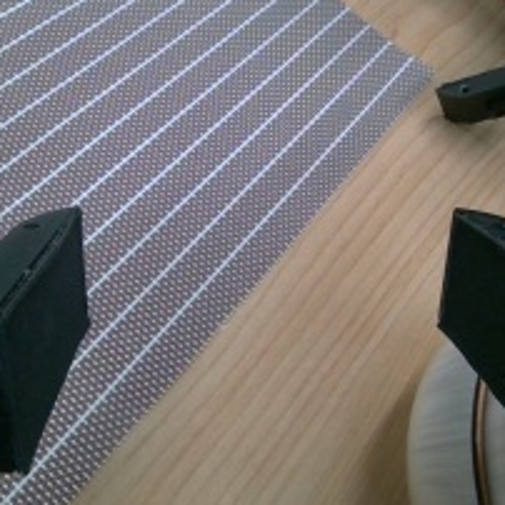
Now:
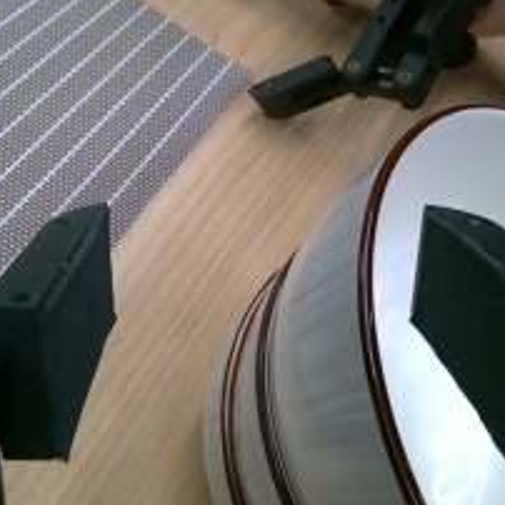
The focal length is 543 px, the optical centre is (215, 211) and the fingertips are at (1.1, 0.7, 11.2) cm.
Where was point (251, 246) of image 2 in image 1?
[430, 257]
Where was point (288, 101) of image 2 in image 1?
[481, 105]
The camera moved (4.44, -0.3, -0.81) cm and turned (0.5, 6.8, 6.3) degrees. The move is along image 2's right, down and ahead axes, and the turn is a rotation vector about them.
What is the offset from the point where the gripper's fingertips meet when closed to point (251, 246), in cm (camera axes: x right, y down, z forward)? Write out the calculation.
Match in image 1: (430, 257)
Lens distortion: small
With the camera's turn undone = (430, 257) rotated by (-0.5, -6.8, -6.3) degrees = (362, 240)
Parallax in x = 362 - 251 = 111 px
Pixels from centre = 362 - 215 = 147 px
Depth = (focal length * move right - pixels from centre * move ahead) / parallax = (543 * 4.44 - 147 * (-0.81)) / 111 = (2410.92 - (-119.07)) / 111 = 2529.99 / 111 = 22.8 cm
Right of the camera = (x - centre x) * depth / focal length = (251 - 215) * 22.8 / 543 = 1.5 cm
Down from the camera = (y - centre y) * depth / focal length = (246 - 211) * 22.8 / 543 = 1.5 cm
From the fingertips = (right, down, depth) - fingertips = (1.5, 1.5, 22.8) - (1.1, 0.7, 11.2) = (0.4, 0.8, 11.6) cm
Between the fingers? no
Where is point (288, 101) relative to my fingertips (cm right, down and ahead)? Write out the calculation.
Match in image 1: (481, 105)
Lens distortion: small
With the camera's turn undone = (481, 105) rotated by (-0.5, -6.8, -6.3) degrees = (393, 91)
Parallax in x = 393 - 288 = 105 px
Pixels from centre = 393 - 215 = 178 px
Depth = (focal length * move right - pixels from centre * move ahead) / parallax = (543 * 4.44 - 178 * (-0.81)) / 105 = (2410.92 - (-144.18)) / 105 = 2555.1 / 105 = 24.3 cm
Right of the camera = (x - centre x) * depth / focal length = (288 - 215) * 24.3 / 543 = 3.3 cm
Down from the camera = (y - centre y) * depth / focal length = (101 - 211) * 24.3 / 543 = -4.9 cm
From the fingertips = (right, down, depth) - fingertips = (3.3, -4.9, 24.3) - (1.1, 0.7, 11.2) = (2.2, -5.6, 13.1) cm
Between the fingers? no
